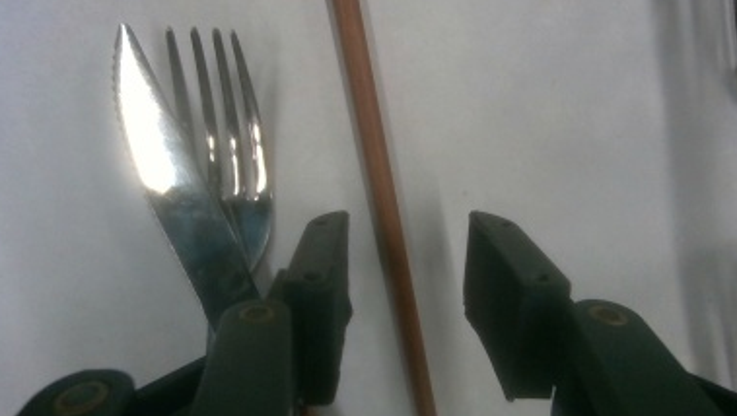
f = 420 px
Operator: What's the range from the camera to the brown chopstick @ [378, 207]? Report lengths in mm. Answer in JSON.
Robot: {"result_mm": 120}
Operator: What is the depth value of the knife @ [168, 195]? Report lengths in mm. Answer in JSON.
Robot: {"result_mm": 105}
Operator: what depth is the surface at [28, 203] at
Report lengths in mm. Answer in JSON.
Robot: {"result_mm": 114}
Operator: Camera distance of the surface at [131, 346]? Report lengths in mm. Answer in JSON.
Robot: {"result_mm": 118}
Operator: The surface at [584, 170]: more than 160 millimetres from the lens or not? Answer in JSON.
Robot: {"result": false}
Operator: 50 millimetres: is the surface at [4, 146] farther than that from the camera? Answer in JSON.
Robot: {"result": true}
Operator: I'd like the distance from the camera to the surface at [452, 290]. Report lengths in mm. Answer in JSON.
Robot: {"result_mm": 124}
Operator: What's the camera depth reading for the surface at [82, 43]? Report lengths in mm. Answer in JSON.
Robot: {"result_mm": 112}
